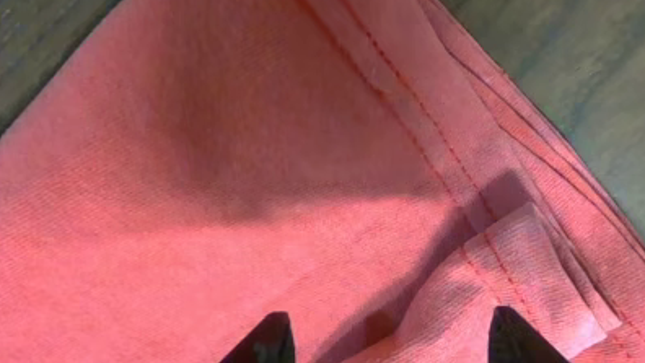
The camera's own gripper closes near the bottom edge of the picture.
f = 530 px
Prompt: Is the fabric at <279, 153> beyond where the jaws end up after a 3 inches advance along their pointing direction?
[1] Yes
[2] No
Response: 2

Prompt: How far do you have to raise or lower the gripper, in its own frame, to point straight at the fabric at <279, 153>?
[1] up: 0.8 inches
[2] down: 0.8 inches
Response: 1

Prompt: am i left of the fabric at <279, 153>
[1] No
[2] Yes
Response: 1

